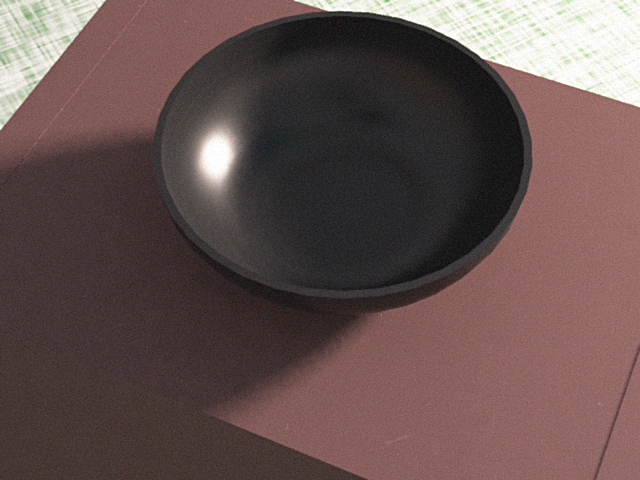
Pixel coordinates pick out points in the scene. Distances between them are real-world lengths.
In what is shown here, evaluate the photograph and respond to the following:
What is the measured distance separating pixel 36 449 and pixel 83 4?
2.401ft

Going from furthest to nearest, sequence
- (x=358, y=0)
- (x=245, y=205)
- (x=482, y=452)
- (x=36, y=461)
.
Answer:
(x=358, y=0) > (x=36, y=461) > (x=245, y=205) > (x=482, y=452)

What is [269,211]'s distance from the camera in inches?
18.54

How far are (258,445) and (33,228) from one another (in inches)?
5.00

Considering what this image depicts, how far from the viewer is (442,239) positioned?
1.505 feet

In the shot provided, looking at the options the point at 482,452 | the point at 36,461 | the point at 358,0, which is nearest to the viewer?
the point at 482,452

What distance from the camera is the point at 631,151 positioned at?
495 mm

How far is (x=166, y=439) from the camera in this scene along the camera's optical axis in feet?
1.496

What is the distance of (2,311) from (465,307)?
17.2cm

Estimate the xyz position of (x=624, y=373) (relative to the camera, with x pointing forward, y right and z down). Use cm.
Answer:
(43.2, 10.9, 4.8)

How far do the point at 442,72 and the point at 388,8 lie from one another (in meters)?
0.710

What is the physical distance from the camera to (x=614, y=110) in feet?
1.667

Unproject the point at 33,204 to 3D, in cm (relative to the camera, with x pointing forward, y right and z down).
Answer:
(47.8, -11.3, -1.4)

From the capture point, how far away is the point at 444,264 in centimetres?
44.4

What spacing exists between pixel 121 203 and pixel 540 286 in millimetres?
166

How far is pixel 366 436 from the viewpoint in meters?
0.417

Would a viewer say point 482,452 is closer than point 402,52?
Yes

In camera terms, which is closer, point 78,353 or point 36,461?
point 78,353

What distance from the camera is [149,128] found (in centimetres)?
50.2

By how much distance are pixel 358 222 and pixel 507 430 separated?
10.1 cm

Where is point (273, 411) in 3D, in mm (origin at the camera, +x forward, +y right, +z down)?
(423, -16, 60)

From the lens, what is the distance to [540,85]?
517mm

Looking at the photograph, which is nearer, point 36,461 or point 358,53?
point 358,53
